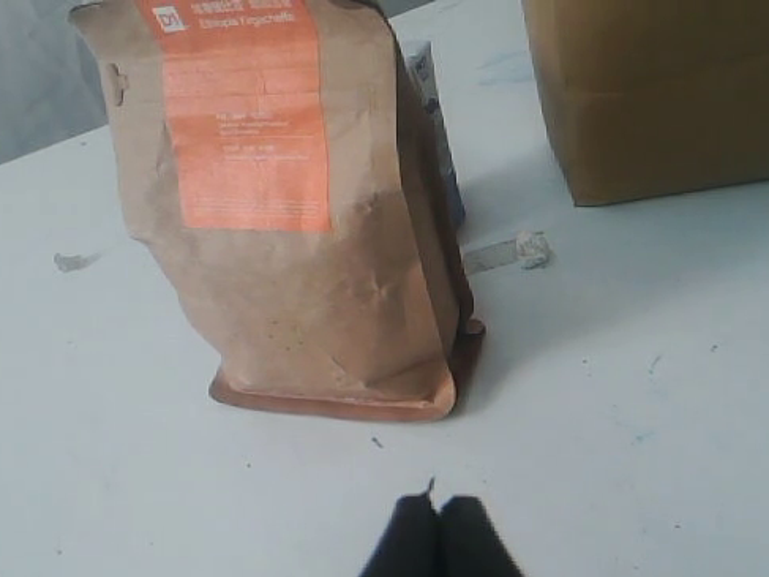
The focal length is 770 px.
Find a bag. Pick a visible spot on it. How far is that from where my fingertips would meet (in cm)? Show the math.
Where the fingertips would meet: pixel (439, 551), depth ≈ 12.0 cm
Bag: pixel (281, 188), depth ≈ 25.1 cm
Forward = object depth - fingertip depth = 25.1 - 12.0 = 13.1 cm
Right of the fingertips ≈ -4.9 cm
Down from the fingertips ≈ -8.2 cm
Straight-line distance = √(forward² + right² + down²) = √(13.1² + (-4.9)² + (-8.2)²) = 16.2 cm
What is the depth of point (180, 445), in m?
0.344
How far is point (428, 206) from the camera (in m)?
0.280
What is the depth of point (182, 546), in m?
0.299
